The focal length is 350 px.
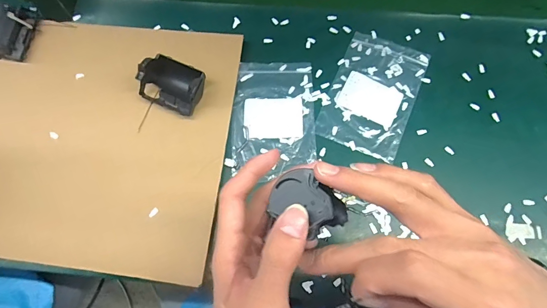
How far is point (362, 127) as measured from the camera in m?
0.42

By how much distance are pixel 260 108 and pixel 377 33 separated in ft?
0.60

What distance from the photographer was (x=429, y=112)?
1.385 ft

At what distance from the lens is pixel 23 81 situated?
1.441ft

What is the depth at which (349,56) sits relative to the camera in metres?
0.45

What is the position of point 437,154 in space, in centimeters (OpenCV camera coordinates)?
(19.0, 0.0, 40.8)

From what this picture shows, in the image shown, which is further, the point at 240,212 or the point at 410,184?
the point at 240,212

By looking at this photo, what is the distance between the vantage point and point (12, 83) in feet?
1.44

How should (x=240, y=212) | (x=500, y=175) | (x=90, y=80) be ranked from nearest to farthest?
1. (x=240, y=212)
2. (x=500, y=175)
3. (x=90, y=80)

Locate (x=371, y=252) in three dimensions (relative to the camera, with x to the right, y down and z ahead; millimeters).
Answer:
(53, 53, 190)

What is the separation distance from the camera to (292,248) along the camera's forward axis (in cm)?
19.2

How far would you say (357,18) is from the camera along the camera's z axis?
17.92 inches

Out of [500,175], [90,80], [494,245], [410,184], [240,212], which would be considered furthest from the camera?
[90,80]

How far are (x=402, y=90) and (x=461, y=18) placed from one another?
5.10 inches

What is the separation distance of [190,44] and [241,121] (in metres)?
0.12

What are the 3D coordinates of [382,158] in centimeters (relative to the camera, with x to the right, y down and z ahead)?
(12.5, 0.4, 40.4)

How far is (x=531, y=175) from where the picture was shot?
0.40m

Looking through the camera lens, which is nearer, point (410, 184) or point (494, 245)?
point (494, 245)

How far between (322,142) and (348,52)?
0.422 ft

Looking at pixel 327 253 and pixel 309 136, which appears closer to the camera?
pixel 327 253

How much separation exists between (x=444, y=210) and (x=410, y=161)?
0.21m

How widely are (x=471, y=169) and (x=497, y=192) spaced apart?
3.5cm

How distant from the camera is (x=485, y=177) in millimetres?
400
